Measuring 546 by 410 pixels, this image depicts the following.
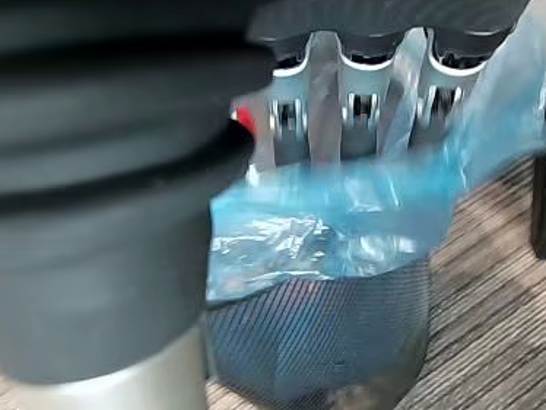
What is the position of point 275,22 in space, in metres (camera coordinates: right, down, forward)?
(0.000, -0.028, 0.067)

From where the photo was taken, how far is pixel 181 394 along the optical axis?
0.272 feet

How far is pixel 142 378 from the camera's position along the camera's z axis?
0.077m

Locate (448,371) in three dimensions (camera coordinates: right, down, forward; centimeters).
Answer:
(13.6, 12.9, 33.3)

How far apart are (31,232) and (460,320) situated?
0.357m

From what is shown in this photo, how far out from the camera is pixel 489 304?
0.351m

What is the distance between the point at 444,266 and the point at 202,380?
1.112 ft

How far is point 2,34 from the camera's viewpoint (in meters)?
0.047

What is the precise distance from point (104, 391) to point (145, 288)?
0.066ft

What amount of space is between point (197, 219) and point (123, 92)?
2.1 centimetres

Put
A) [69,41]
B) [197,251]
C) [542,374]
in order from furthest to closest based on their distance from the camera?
[542,374], [197,251], [69,41]

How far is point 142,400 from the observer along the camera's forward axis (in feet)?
0.257

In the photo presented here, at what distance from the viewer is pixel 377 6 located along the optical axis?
63 mm

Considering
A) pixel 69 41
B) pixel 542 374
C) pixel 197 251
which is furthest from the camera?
pixel 542 374

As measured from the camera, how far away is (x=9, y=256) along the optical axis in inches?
2.39

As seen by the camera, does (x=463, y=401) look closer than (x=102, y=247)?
No

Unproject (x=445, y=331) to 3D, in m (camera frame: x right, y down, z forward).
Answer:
(0.141, 0.104, 0.351)

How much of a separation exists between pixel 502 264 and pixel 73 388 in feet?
1.218

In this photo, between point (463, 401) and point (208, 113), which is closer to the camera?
point (208, 113)

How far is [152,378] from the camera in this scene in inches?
3.07

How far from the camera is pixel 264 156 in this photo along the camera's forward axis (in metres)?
0.130

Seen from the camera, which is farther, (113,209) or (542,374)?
(542,374)

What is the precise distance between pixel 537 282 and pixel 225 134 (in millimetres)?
371
